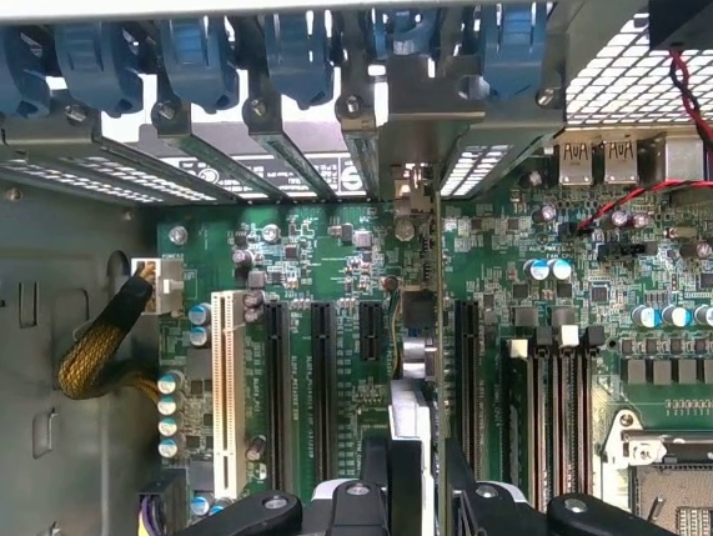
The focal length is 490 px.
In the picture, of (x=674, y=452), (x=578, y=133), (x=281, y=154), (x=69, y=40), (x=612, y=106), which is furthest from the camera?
(x=674, y=452)

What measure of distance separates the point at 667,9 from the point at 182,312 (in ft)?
0.663

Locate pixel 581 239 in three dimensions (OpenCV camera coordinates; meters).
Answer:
(0.097, -0.012, 0.208)

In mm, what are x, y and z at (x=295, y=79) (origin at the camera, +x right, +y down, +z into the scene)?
(-12, -37, 95)

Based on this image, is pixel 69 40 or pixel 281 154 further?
pixel 281 154

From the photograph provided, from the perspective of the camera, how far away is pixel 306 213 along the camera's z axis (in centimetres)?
21.8

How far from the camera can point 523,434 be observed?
0.670 feet

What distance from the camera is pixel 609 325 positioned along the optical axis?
207 millimetres

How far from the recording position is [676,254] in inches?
8.07

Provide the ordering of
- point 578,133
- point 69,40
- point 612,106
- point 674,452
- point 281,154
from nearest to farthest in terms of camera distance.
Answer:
1. point 69,40
2. point 281,154
3. point 612,106
4. point 578,133
5. point 674,452

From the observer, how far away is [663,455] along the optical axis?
0.202 m

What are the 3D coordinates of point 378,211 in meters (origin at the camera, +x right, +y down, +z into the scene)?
(0.010, -0.025, 0.216)

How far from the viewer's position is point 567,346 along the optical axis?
7.66 inches

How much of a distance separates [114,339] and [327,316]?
86 millimetres

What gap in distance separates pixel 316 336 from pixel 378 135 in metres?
0.120

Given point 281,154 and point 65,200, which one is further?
point 65,200

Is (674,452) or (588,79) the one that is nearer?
(588,79)

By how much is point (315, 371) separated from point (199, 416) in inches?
2.23

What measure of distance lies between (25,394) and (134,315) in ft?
0.128

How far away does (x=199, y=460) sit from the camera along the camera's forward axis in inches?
8.63

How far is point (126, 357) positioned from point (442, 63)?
174 millimetres

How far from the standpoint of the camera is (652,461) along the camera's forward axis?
0.662ft

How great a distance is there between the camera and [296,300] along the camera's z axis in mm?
218
